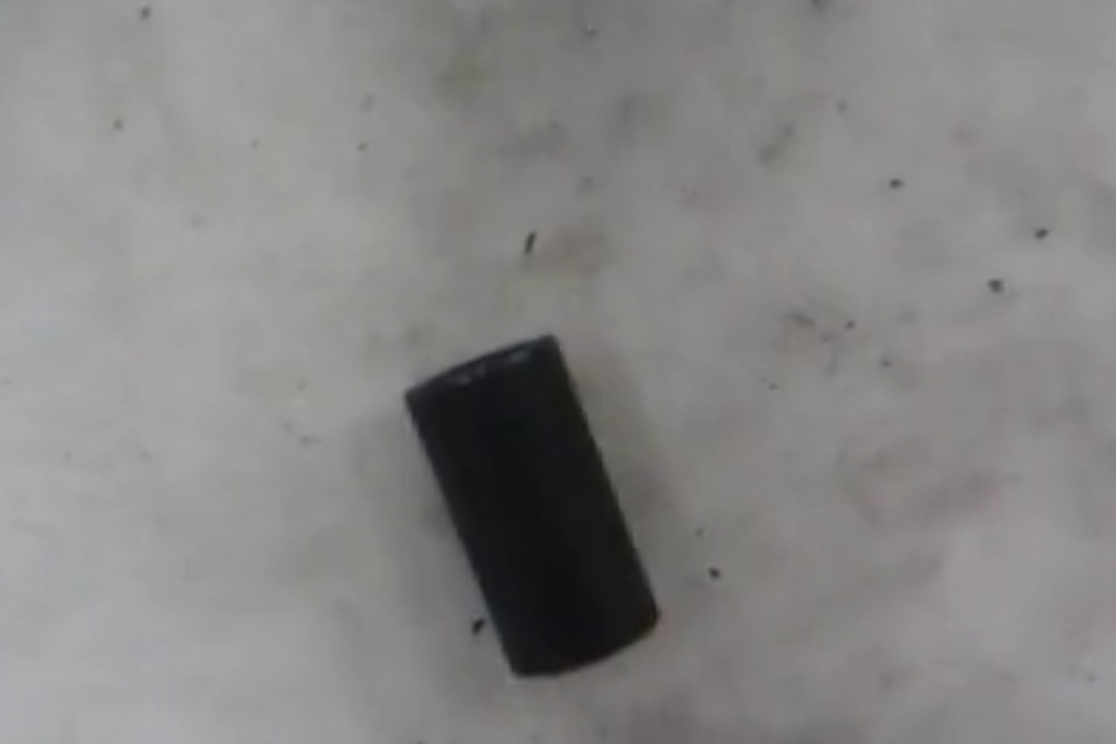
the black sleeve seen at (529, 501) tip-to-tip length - 35 mm
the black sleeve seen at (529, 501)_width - 17 mm
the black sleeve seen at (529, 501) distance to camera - 146 mm
